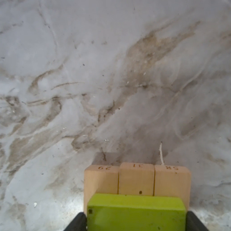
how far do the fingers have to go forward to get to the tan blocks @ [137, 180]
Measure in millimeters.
About 18 mm along the axis.
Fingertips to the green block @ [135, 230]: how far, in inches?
The gap is 0.2 in.
